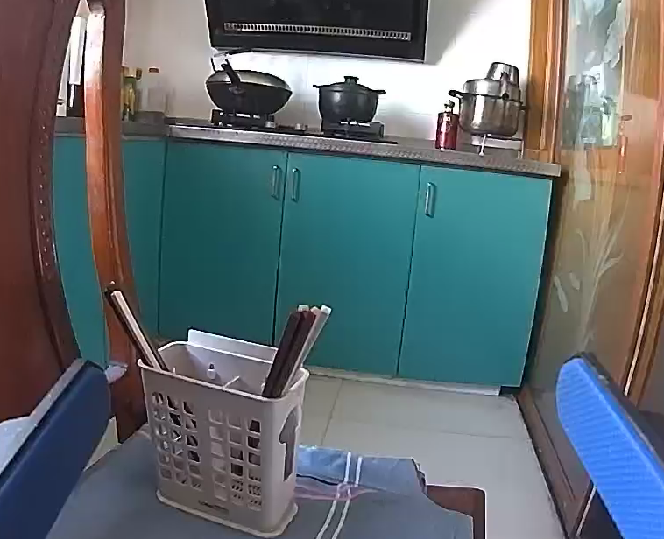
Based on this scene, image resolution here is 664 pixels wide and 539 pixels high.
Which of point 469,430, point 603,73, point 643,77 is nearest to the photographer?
point 643,77

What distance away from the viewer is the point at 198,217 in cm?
175.6

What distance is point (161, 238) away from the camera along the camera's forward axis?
178.7 cm

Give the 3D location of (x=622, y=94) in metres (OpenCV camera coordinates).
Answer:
(0.678, -0.390, 1.079)

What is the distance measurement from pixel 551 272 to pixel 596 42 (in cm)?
71.1

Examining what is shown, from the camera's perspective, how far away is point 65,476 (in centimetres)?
9.3

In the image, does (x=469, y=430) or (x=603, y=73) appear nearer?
(x=603, y=73)

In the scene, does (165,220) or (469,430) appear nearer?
(469,430)

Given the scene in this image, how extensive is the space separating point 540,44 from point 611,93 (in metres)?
0.890

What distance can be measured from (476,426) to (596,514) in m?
0.568

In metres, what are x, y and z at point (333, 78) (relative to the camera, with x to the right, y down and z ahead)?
(0.005, -0.766, 2.079)

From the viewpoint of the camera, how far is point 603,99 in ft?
4.025

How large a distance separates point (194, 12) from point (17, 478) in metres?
2.370

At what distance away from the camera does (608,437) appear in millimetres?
93

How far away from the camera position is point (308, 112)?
2.110 metres

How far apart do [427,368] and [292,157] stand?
81.7 cm

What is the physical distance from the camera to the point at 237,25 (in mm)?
2011

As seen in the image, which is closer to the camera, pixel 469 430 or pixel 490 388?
pixel 469 430

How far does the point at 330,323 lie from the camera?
176.6cm

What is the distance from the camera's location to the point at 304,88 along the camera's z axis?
2098 mm

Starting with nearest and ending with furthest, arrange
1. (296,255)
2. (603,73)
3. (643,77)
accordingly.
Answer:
(643,77)
(603,73)
(296,255)

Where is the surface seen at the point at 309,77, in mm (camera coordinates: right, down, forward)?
(-92, -774, 2087)

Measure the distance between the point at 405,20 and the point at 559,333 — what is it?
1279mm
